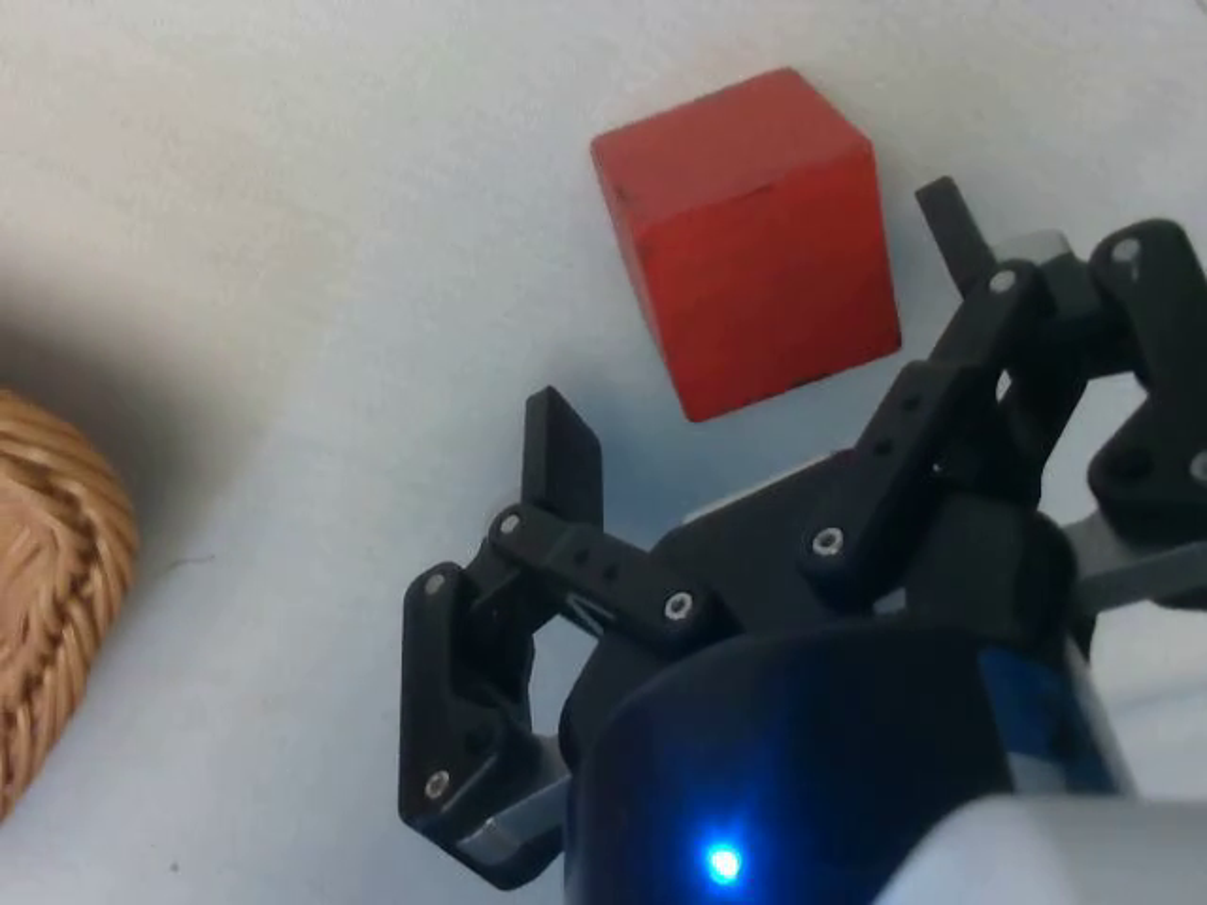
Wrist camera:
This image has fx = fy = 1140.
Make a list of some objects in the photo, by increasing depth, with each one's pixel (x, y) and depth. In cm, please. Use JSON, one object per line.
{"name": "red cube", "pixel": [749, 227], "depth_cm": 21.9}
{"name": "brown wicker basket", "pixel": [68, 543], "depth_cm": 22.1}

